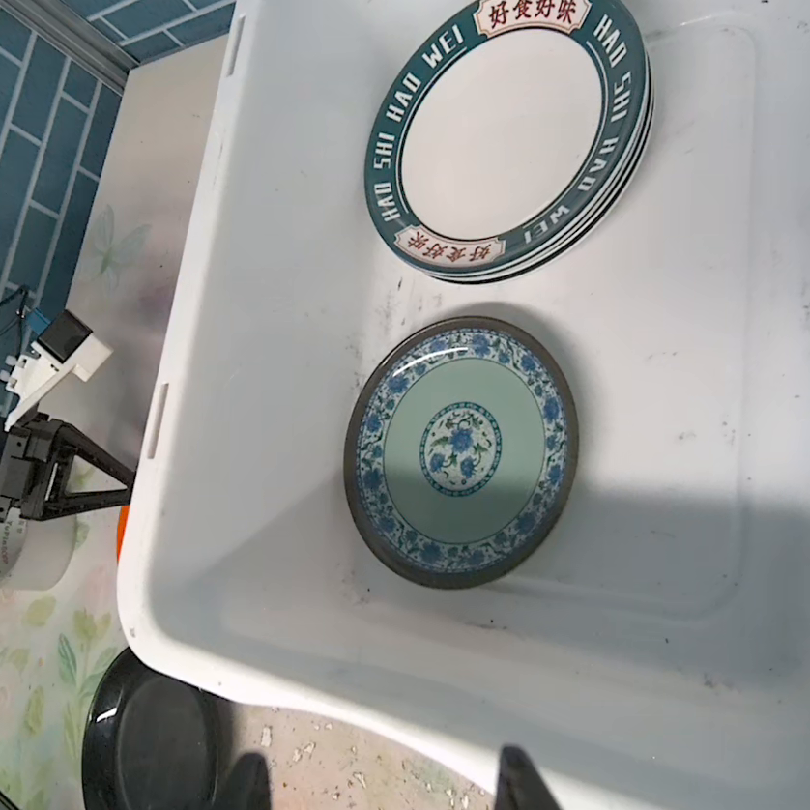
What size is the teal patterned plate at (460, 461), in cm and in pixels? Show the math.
Physical size: about 15.0 cm
Opposite edges: (461, 317), (461, 588)
Size in the image = 588 - 317 = 271 px
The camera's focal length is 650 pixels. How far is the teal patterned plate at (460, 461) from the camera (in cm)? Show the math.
Distance = focal length * physical size / size in the image = 650 * 15.0 / 271 = 36.0 cm
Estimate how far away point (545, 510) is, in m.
0.350
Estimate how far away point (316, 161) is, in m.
0.415
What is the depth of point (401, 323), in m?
0.444
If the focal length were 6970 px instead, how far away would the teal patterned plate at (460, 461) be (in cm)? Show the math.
Distance = focal length * physical size / size in the image = 6970 * 15.0 / 271 = 385.8 cm
